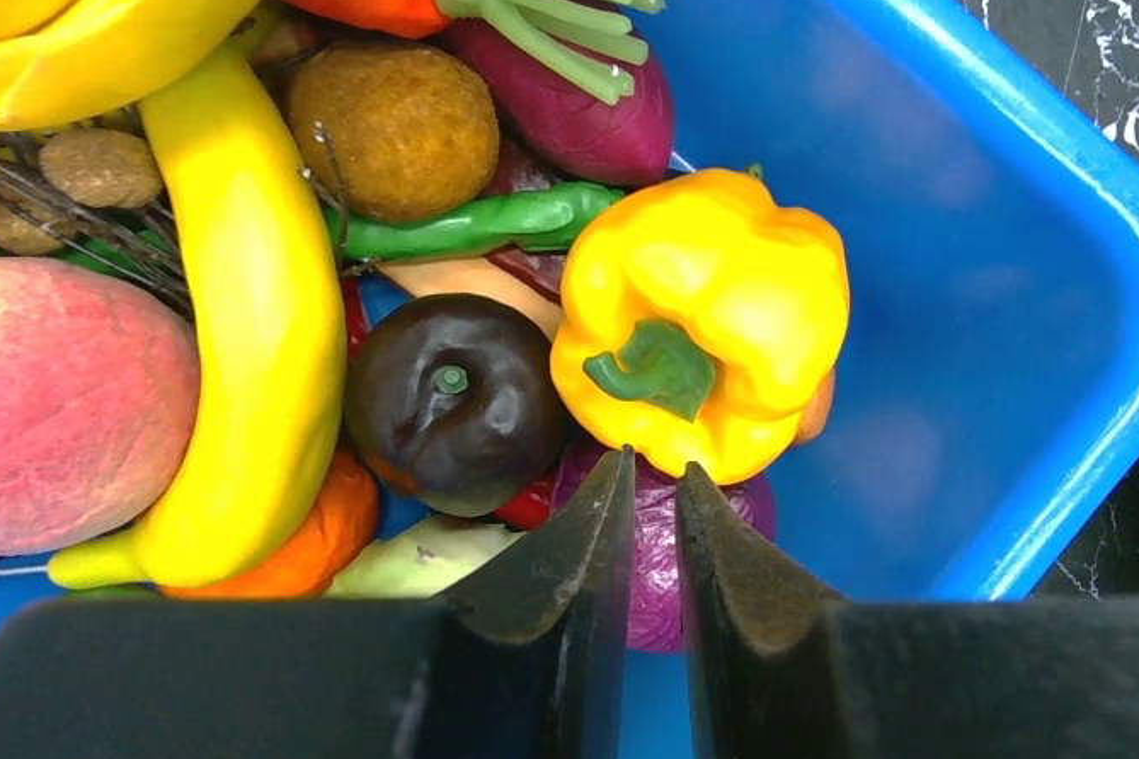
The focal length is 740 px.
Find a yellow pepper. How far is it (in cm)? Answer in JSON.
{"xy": [704, 285], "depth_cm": 16.7}
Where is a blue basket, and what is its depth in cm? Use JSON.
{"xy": [1024, 341], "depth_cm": 18.8}
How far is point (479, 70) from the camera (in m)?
0.20
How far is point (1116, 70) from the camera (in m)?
0.28
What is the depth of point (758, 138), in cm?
20.7
